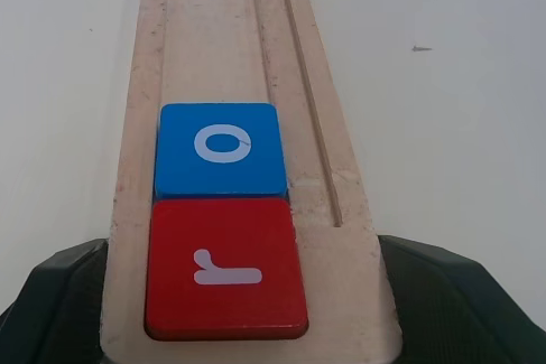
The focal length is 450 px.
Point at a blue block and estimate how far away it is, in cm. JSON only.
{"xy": [219, 148], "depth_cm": 11.0}
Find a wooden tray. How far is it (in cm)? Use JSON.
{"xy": [228, 33], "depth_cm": 14.6}
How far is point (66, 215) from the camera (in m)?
0.107
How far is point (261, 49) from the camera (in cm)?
14.0
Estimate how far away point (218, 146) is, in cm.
11.1
